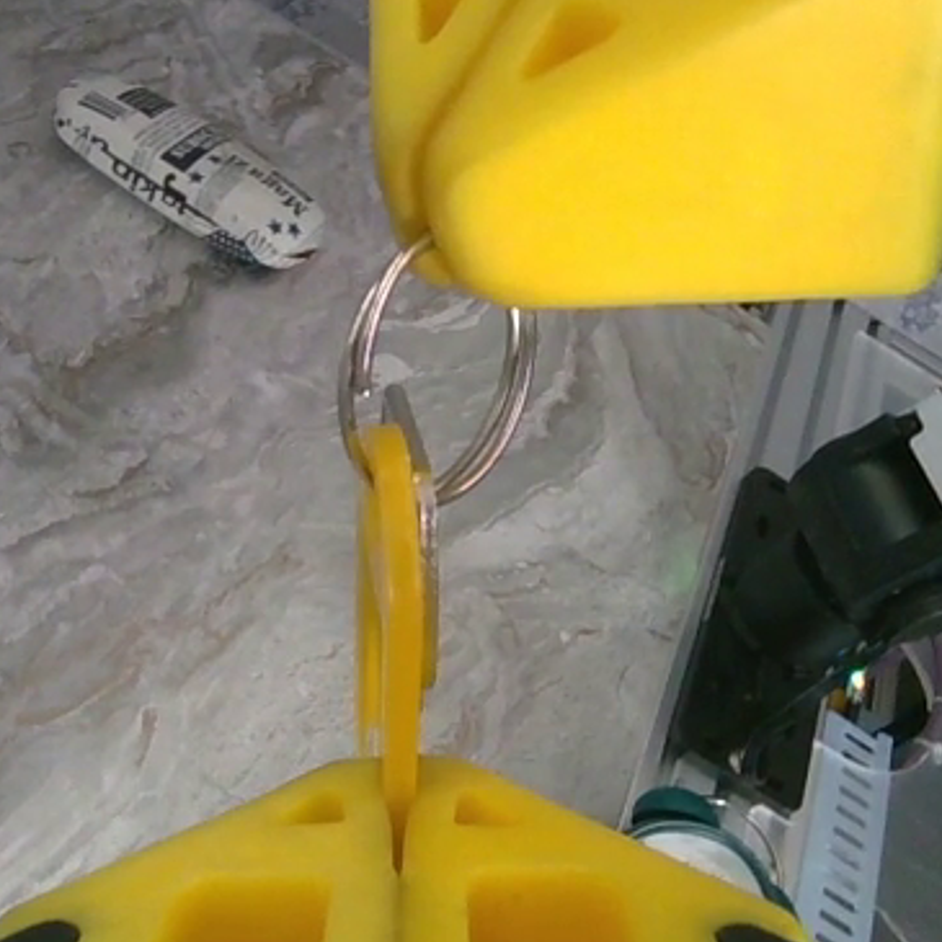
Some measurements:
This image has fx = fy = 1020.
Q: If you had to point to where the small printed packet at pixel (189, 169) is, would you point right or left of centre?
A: left
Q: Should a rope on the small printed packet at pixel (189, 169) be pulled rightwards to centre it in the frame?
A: yes
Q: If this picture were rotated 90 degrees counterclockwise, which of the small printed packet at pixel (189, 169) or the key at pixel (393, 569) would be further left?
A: the small printed packet
